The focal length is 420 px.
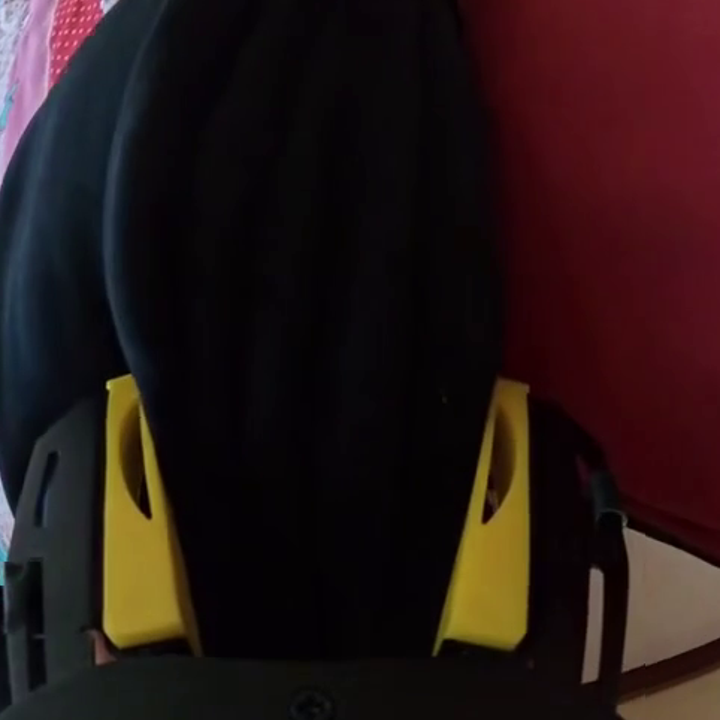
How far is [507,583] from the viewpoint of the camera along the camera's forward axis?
0.07 meters

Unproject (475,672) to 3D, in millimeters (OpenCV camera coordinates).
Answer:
(17, 42, 47)

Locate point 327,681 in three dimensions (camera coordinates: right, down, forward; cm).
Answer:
(-0.3, 4.1, 4.4)

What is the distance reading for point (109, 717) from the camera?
0.03 metres

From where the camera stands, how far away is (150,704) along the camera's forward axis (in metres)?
0.04

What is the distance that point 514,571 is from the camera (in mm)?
68

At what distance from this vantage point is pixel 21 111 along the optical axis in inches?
13.15

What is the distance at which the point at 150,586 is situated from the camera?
5.9 centimetres

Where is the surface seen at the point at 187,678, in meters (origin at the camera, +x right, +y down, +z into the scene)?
(-0.022, 0.042, 0.041)

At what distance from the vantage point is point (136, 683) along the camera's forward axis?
39 mm

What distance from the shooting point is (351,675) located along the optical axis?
0.148 ft

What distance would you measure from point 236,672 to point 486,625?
0.134 feet

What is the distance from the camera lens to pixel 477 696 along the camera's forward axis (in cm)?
4.3
